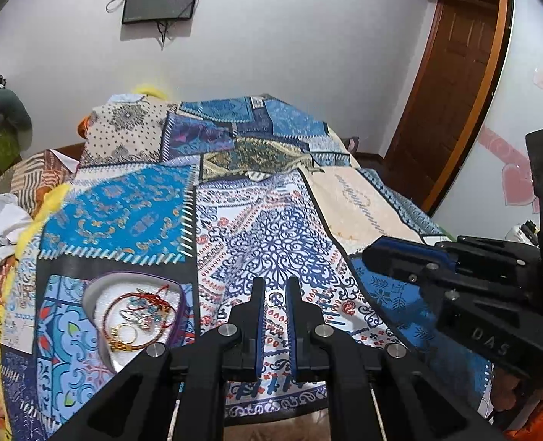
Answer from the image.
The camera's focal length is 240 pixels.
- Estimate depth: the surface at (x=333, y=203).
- 33.5 centimeters
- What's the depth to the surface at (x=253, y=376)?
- 6.7 centimeters
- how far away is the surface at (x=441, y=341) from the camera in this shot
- 13.6 centimeters
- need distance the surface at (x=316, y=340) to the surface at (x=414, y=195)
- 202.8 centimeters
